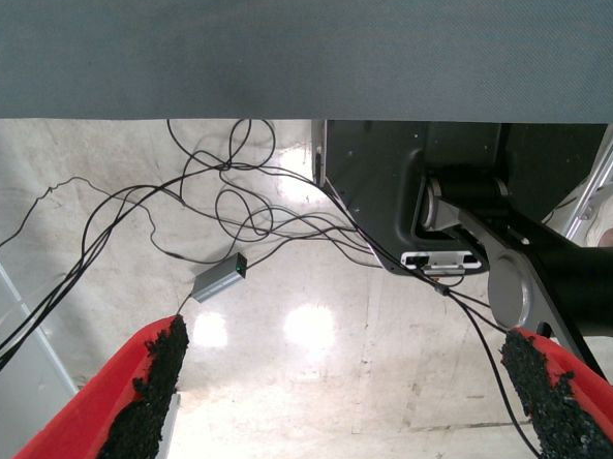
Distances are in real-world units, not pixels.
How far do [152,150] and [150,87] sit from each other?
1068 millimetres

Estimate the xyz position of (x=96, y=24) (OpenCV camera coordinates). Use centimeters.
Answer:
(-9.6, -9.4, 18.4)

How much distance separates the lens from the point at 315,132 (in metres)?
1.054

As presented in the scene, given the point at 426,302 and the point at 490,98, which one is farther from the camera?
the point at 426,302

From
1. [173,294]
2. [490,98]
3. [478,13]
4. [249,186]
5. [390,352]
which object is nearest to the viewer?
[478,13]

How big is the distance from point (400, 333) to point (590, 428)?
179.3 centimetres

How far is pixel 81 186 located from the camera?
1.255 meters

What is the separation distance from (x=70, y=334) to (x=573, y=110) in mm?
1942

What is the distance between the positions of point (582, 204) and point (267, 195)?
964mm

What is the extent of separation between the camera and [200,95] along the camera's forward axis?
205 millimetres

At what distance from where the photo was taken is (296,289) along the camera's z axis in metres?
1.574

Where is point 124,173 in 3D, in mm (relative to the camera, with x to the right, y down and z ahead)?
(-555, -172, 1230)

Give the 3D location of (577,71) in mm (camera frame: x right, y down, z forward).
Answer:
(140, -81, 207)

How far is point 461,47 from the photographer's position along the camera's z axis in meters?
0.198

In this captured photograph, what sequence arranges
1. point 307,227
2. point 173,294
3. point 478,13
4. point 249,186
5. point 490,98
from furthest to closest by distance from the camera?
point 173,294 > point 307,227 > point 249,186 > point 490,98 > point 478,13

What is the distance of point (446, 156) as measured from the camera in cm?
90.1

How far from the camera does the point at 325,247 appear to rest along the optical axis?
1.445 m

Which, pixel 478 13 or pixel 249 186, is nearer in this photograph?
pixel 478 13

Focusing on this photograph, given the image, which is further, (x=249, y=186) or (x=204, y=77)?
(x=249, y=186)

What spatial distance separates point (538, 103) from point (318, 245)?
4.038 feet

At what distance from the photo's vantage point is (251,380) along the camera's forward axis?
6.433 feet

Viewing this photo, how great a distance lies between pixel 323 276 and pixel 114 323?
90.0cm

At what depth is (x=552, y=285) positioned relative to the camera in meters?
0.487
